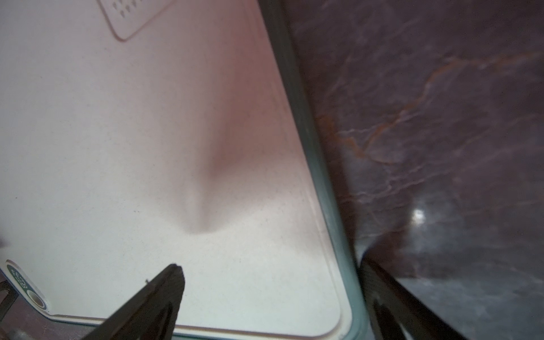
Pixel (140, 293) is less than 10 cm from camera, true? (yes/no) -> Yes.
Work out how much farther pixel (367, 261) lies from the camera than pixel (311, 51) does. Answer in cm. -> 2.1 cm.
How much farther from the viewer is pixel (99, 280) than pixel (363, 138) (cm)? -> 8.7 cm.
